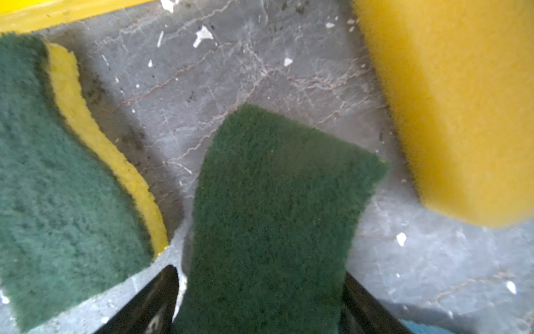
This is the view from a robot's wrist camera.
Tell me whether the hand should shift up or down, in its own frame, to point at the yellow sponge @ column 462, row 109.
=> To aim directly at the yellow sponge @ column 462, row 109, the end effector must shift, in its own frame, up.
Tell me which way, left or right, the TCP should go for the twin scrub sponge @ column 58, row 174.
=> Easy: left.
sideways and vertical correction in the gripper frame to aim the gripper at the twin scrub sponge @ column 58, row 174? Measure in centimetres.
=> It's 8.4 cm left and 5.1 cm up in the gripper's frame.
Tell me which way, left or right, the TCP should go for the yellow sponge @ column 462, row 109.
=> Easy: right.
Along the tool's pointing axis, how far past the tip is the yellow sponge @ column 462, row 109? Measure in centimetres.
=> About 0.9 cm, forward only.
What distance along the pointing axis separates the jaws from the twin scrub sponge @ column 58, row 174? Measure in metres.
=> The twin scrub sponge @ column 58, row 174 is 0.005 m ahead.
